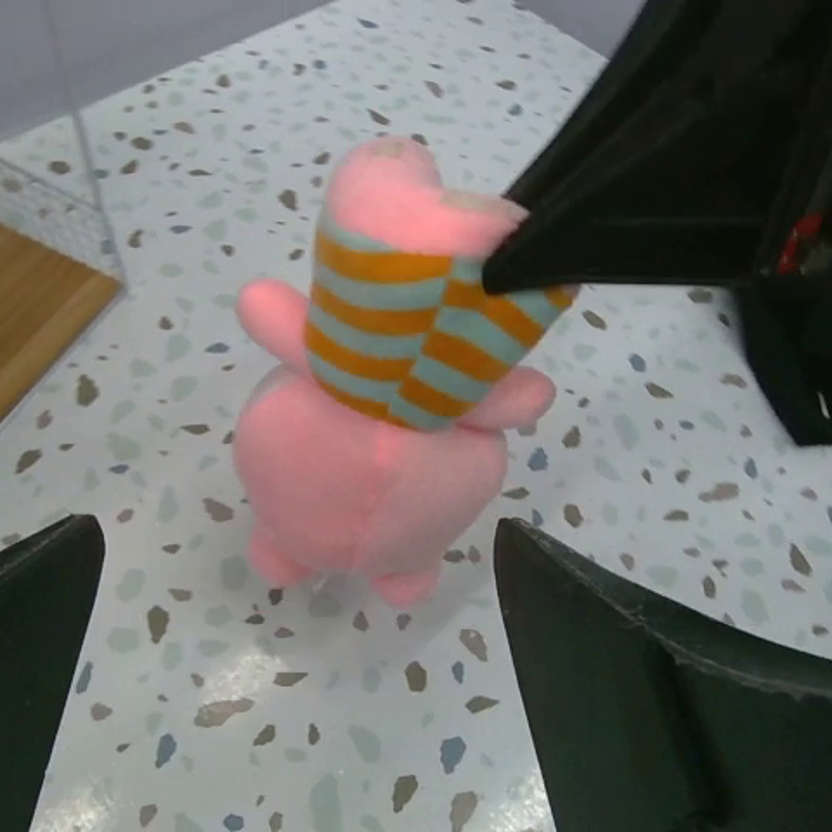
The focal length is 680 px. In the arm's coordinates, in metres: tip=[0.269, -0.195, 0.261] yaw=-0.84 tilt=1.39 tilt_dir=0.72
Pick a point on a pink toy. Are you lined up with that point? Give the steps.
Pink toy: at (370, 449)
Going straight down, the gripper lands at: (290, 710)
Error right in the image ≈ 0.025 m
Error up in the image ≈ 0.059 m
Image right, in the arm's axes = (cos(yaw), sin(yaw)) = (cos(-0.84), sin(-0.84)) = (0.667, -0.745)
Image up, in the arm's axes = (-sin(yaw), cos(yaw)) = (0.745, 0.667)
Move = error right × image right + error up × image up = 0.025 × (0.667, -0.745) + 0.059 × (0.745, 0.667) = (0.061, 0.021) m
New position = tip + move = (0.269, -0.195) + (0.061, 0.021) = (0.330, -0.174) m
Length of the move = √(0.061² + 0.021²) = 0.065 m
Lined up (within 0.02 m)? 0.065 ≥ 0.02, so no
